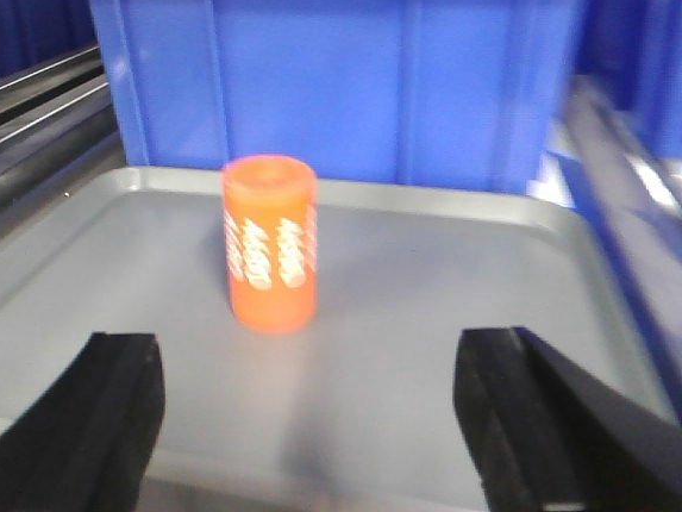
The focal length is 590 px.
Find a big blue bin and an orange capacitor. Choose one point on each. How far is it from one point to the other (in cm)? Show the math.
Big blue bin: at (396, 73), depth ≈ 40.4 cm
Orange capacitor: at (271, 244), depth ≈ 29.1 cm
Offset in the image plane ≈ 13.7 cm
Depth offset = 40.4 − 29.1 = 11.3 cm
Distance = √(offset in the image plane² + depth offset²) = √(13.7² + 11.3²) = 17.8 cm
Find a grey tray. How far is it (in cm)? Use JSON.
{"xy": [492, 263], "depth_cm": 36.6}
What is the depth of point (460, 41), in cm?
38.3
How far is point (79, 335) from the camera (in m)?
0.32
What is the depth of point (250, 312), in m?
0.31
